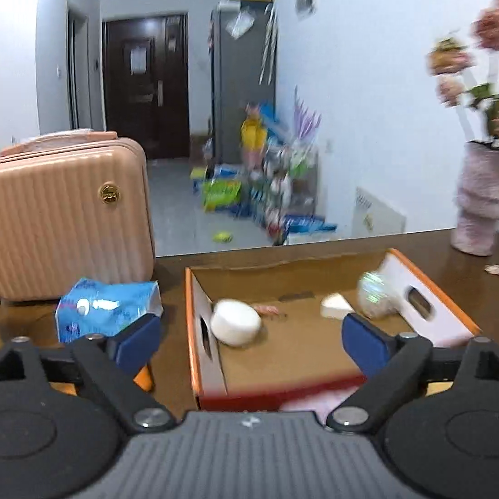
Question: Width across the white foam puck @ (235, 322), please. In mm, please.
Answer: 62 millimeters

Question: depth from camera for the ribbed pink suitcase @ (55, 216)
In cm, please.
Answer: 42.6 centimeters

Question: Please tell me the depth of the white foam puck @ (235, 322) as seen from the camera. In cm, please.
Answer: 41.6 centimeters

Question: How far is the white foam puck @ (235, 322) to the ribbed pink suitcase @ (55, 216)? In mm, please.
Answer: 292 millimeters

